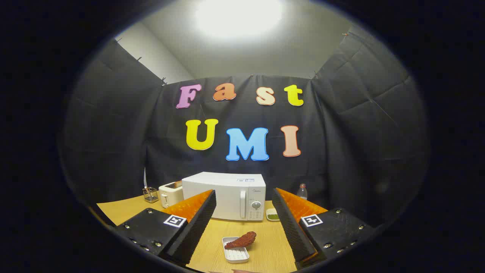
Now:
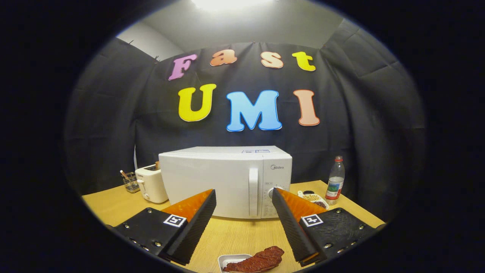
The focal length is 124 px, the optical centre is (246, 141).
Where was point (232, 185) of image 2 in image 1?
[230, 200]
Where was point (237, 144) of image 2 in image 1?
[233, 171]
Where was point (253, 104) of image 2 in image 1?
[247, 139]
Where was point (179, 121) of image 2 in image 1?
[186, 148]
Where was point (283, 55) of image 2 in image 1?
[276, 90]
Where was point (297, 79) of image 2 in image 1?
[285, 114]
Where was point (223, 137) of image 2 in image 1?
[223, 165]
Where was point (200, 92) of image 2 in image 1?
[204, 125]
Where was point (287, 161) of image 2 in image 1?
[263, 188]
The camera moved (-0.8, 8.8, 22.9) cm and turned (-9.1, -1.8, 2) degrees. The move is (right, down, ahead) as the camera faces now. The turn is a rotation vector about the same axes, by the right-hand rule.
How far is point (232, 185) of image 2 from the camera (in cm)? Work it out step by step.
In image 1: (230, 200)
Lens distortion: too large to triangulate
Depth by eye ≈ 29.3 cm
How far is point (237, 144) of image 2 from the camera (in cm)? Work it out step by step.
In image 1: (233, 171)
Lens distortion: too large to triangulate
Depth by eye ≈ 75.5 cm
